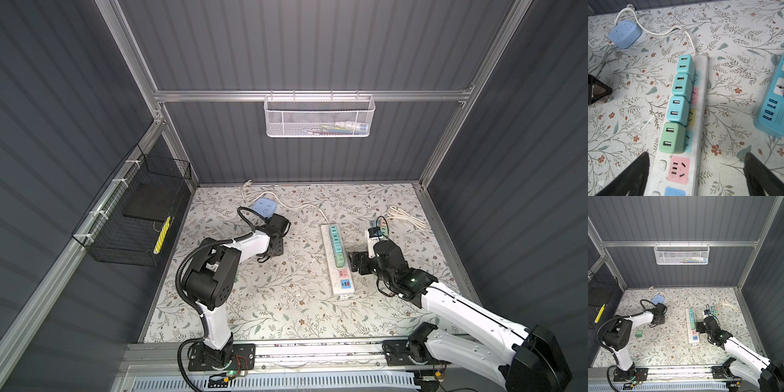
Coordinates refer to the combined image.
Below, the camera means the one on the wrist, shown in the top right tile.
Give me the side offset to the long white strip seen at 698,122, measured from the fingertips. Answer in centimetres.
Right 0.6 cm
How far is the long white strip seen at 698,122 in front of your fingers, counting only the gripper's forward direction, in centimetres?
10.2 cm
